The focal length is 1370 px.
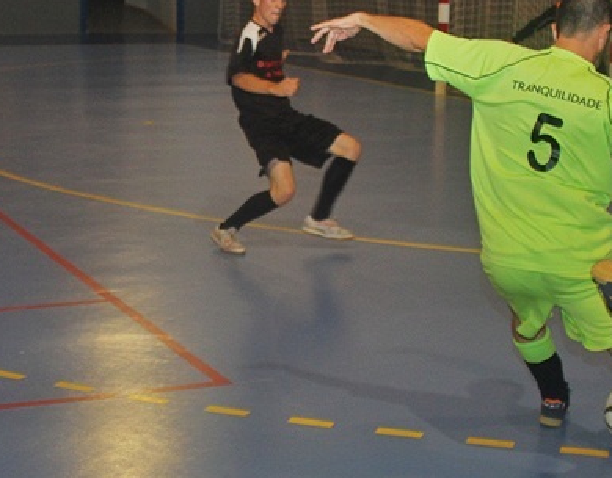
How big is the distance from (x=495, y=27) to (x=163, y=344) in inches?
562

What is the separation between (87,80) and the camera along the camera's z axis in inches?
783

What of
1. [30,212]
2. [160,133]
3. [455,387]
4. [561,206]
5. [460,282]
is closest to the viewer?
[561,206]

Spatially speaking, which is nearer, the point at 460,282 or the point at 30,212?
the point at 460,282

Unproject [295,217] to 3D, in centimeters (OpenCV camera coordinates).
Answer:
(-8, -18, 1090)

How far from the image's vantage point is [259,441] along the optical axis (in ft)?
20.3

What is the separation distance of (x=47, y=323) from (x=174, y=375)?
120 centimetres

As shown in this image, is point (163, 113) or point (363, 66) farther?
point (363, 66)

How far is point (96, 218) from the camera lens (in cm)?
1066

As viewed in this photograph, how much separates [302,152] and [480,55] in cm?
404

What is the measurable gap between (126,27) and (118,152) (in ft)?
55.0

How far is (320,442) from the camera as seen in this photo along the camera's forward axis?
6.18m

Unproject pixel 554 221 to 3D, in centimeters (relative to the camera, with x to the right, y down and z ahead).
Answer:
(104, -7, 581)

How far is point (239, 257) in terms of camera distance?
9.56 m

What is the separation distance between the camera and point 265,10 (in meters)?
9.05

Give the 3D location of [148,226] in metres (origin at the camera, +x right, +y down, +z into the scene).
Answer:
(-1.21, -0.10, 10.42)

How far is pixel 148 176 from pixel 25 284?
12.7 feet

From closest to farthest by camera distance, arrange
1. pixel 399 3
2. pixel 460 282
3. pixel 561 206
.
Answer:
pixel 561 206 < pixel 460 282 < pixel 399 3

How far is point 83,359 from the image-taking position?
23.7 feet

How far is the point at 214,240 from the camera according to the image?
386 inches

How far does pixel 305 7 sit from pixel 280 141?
53.9 ft

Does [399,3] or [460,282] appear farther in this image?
[399,3]

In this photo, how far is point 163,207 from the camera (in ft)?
36.5
